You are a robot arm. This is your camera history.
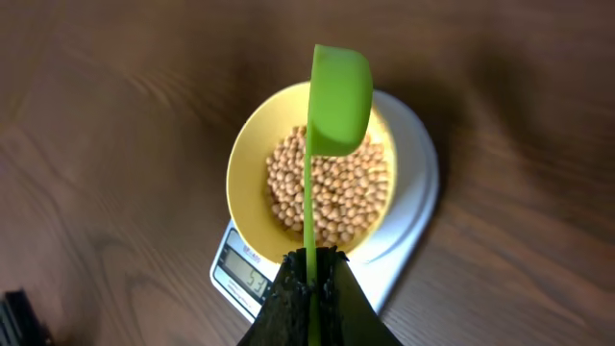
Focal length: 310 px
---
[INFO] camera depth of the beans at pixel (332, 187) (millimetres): 223
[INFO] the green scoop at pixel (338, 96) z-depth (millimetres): 122
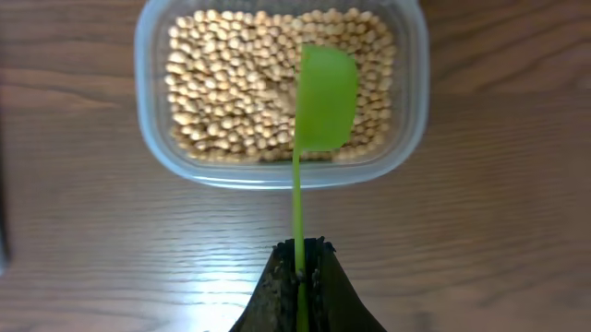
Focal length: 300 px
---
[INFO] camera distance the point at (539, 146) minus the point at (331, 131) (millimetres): 113
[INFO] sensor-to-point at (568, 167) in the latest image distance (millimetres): 241
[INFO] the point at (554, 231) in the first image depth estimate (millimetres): 194
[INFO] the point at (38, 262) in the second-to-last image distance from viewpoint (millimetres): 501
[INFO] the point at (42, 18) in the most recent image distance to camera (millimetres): 230
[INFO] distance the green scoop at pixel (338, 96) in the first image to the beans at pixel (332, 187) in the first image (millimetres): 109
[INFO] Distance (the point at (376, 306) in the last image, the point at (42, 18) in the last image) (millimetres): 353
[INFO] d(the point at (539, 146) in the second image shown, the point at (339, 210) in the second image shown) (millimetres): 170
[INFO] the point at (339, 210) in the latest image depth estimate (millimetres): 244
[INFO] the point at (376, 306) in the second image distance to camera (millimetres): 251
